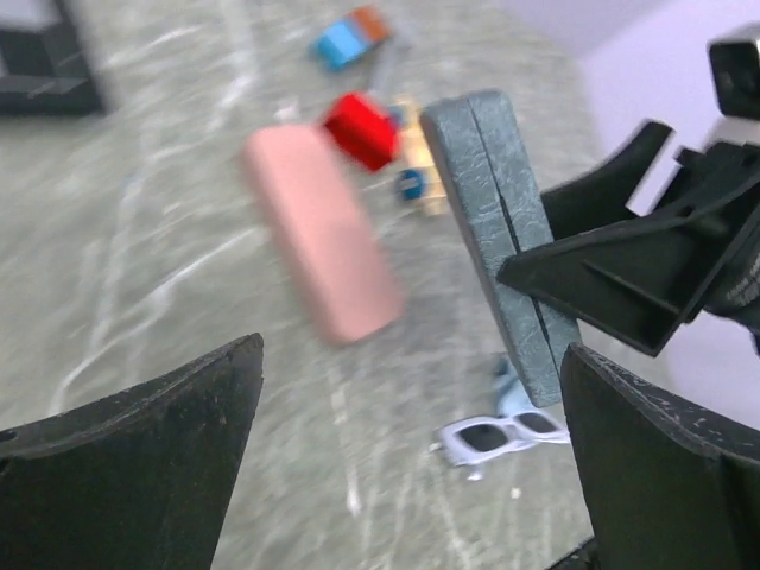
Would moving the gripper 10 inches in its pointing direction leave it still before the pink case at [308, 201]?
=> No.
To get my fingers lined up with the red block at [356, 124], which way and how far do I move sideways?
=> Left: 2.3 inches.
How far forward must the end effector still travel before its fingertips draw even with the wooden toy car at [419, 184]?
=> 11.1 inches.
Right or left: which way to slide the gripper toward the pink case at [308, 201]?
=> Left.
Given the gripper's current pointing direction, how far ahead of the fingertips is the red block at [356, 124]?
=> 11.3 inches.
